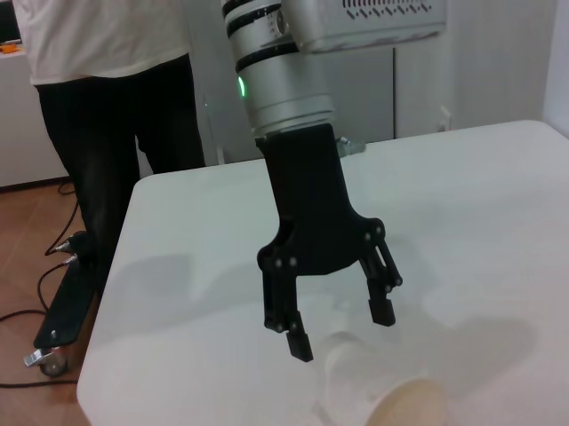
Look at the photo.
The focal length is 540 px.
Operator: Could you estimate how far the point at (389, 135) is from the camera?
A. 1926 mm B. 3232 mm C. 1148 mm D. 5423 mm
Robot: A
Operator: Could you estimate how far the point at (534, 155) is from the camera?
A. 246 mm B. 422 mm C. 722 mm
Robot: C
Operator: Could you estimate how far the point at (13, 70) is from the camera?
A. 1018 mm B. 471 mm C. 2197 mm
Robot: C
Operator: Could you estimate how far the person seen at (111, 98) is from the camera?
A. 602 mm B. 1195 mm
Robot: B
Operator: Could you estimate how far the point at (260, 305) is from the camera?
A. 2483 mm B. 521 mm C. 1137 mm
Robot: B
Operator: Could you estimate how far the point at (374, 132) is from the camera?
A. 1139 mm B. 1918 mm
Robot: B
